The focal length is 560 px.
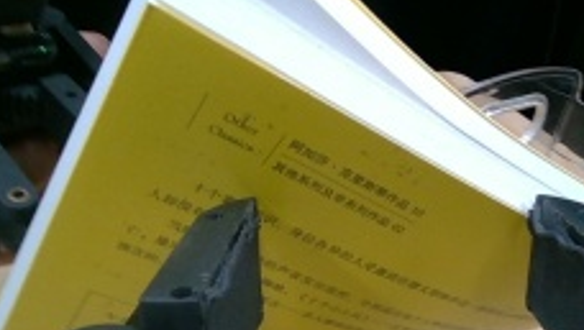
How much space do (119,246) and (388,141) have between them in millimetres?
50

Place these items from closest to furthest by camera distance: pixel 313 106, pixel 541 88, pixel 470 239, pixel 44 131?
pixel 313 106 → pixel 470 239 → pixel 44 131 → pixel 541 88

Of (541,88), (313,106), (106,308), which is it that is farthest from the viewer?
(541,88)

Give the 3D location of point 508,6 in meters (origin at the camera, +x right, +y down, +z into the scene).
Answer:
(0.579, -0.424, 1.460)

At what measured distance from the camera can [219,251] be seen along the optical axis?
77 mm

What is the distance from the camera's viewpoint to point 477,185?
99mm

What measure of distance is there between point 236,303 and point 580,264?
0.05 meters

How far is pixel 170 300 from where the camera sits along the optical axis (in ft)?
0.21

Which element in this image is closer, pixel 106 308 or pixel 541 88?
pixel 106 308

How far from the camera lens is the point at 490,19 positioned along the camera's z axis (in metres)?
1.49

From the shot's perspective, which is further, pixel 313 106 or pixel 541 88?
pixel 541 88

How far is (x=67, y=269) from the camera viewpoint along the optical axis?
0.338 ft

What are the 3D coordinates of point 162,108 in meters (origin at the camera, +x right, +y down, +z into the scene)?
(-0.019, -0.008, 0.086)

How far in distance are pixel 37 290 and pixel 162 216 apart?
3.8 centimetres

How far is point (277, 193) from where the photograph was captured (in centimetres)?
9.7

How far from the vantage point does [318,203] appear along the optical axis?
3.88 inches

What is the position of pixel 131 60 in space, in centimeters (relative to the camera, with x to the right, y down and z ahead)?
(-2.2, -1.4, 8.1)

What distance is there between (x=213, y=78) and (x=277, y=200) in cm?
2.5

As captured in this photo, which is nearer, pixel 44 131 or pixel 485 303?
pixel 485 303

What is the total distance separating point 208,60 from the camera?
8.1 cm

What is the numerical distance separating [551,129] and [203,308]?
343 mm

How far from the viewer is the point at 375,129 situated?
90mm
